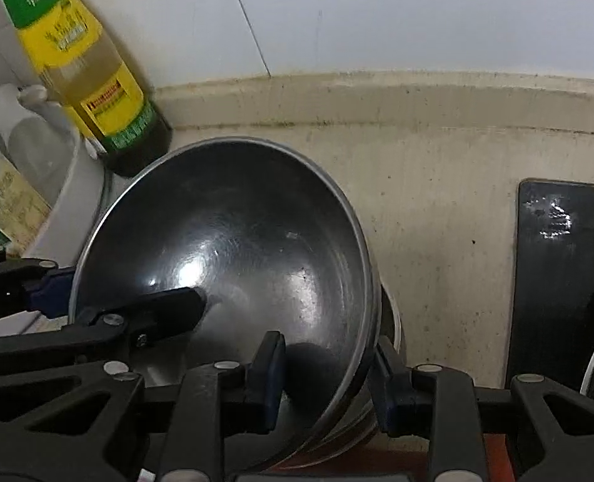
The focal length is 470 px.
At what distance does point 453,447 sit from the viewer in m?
0.06

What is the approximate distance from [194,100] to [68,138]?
12.8cm

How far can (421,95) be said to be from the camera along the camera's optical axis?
0.33 meters

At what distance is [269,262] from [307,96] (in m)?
0.24

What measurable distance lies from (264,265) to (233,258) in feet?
0.04

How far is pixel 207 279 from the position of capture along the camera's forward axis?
16.4 centimetres

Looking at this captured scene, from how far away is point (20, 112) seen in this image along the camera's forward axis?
41.0cm

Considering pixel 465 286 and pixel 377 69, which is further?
pixel 377 69

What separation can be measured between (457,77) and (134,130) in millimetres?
270

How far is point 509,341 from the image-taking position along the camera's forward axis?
0.785ft

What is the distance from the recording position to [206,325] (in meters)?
0.16

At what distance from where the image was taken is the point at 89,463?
57mm

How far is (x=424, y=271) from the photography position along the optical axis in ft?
0.93

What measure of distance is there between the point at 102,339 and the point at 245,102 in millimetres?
301

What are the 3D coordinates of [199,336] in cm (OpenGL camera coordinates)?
(-3.5, -3.4, -16.1)

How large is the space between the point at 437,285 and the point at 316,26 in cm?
20.4

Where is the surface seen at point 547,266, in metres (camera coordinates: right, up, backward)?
(0.151, -0.016, -0.253)

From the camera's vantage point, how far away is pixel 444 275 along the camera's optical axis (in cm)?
27.8

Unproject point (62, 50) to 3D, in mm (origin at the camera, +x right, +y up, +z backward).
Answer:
(-181, 144, -301)

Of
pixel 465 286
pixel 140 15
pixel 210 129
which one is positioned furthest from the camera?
pixel 210 129

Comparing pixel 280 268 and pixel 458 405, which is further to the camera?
pixel 280 268

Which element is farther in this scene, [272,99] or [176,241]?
[272,99]

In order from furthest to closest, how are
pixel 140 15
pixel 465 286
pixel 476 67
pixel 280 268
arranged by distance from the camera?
pixel 140 15
pixel 476 67
pixel 465 286
pixel 280 268
